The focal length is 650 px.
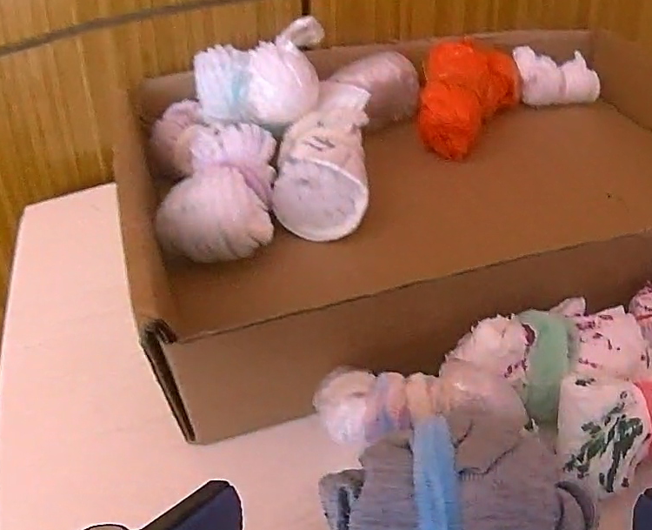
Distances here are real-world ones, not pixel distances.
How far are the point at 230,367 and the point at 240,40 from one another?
0.240 meters

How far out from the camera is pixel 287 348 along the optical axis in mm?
191

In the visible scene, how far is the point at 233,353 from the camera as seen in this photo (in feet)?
0.615

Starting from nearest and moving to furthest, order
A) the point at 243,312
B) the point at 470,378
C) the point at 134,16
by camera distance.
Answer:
the point at 470,378 → the point at 243,312 → the point at 134,16

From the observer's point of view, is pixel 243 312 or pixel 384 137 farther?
pixel 384 137

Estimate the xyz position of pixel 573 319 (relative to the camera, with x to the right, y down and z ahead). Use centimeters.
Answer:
(7.9, 1.7, 19.7)

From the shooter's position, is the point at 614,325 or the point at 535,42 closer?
the point at 614,325

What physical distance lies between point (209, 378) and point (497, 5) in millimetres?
311

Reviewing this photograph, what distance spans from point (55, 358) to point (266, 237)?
10.1 centimetres

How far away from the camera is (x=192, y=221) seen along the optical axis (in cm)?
25.8

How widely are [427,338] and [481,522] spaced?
8.1cm

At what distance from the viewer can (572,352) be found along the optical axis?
18.8 centimetres

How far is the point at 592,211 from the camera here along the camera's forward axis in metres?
0.288

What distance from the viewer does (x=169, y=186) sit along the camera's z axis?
0.322 meters

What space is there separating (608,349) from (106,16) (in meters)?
0.313

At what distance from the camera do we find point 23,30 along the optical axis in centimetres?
32.9

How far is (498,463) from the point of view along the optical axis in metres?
0.135

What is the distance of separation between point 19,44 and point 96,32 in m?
0.047

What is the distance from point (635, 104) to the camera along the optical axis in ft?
1.213

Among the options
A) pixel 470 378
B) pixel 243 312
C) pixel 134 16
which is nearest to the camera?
pixel 470 378

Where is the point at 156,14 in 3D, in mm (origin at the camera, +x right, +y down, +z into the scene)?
(-101, -144, 345)

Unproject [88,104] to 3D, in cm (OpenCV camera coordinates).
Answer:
(-14.4, -9.7, 36.2)
